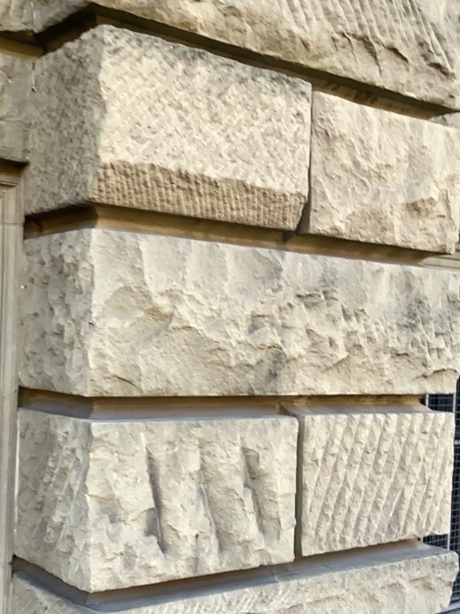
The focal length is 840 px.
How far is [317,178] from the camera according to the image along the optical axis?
2.67 m

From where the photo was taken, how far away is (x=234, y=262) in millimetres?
2433

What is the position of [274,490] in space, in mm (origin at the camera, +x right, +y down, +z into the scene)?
(135, 559, 2542)

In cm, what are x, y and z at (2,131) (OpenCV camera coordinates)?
(-66, -50, 241)

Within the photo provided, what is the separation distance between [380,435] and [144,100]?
4.53 ft

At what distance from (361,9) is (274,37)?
0.39 meters

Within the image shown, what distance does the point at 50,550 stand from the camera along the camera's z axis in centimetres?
225

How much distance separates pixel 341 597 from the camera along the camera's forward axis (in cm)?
269

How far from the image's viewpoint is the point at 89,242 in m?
2.22

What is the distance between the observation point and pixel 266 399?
8.30 ft

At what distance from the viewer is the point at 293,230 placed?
264 cm

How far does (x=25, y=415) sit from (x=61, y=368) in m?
0.24

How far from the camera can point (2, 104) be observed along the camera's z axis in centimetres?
241

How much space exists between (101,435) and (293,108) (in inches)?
45.1

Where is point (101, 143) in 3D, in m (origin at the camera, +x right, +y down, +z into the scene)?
(-0.33, -0.42, 2.18)

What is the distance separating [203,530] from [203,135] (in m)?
1.10

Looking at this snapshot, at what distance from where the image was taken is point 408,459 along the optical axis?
297cm

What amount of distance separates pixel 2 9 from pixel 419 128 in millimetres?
1458
